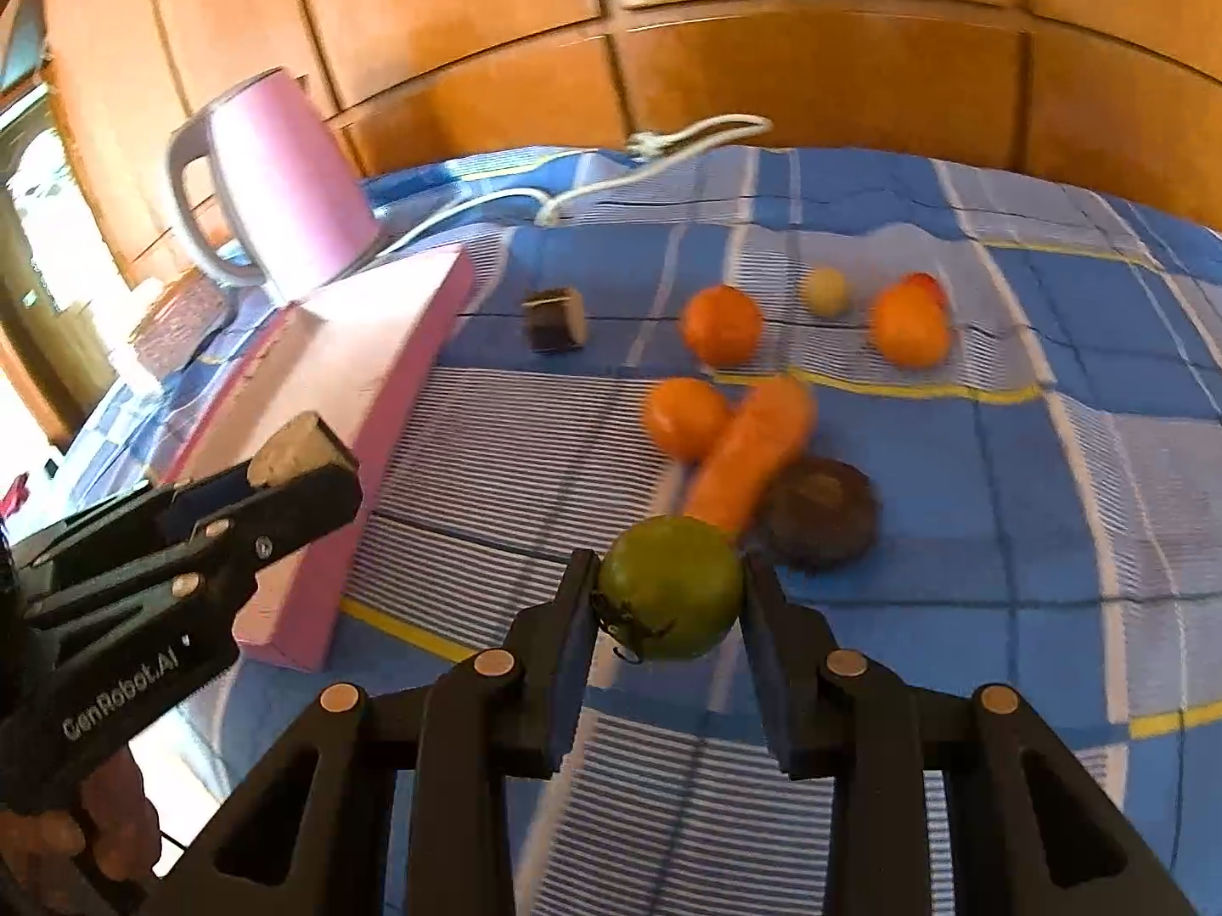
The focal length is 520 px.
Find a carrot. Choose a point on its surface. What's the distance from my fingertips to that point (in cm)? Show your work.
Where the fingertips would meet: pixel (671, 567), depth: about 12.9 cm
Carrot: pixel (766, 434), depth: about 18.8 cm
Ahead = object depth - fingertip depth = 18.8 - 12.9 = 5.9 cm
Right of the fingertips: about 3.5 cm
Down from the fingertips: about -3.3 cm
Distance = sqrt(ahead^2 + right^2 + down^2) = sqrt(5.9^2 + 3.5^2 + (-3.3)^2) = 7.6 cm
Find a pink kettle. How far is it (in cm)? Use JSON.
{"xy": [290, 197], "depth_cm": 35.2}
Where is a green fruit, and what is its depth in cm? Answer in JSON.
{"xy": [672, 580], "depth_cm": 10.1}
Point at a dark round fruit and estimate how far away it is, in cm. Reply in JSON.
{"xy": [818, 514], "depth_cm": 16.4}
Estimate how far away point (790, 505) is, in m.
0.17
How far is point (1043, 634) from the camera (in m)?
0.13
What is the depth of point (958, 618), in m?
0.14
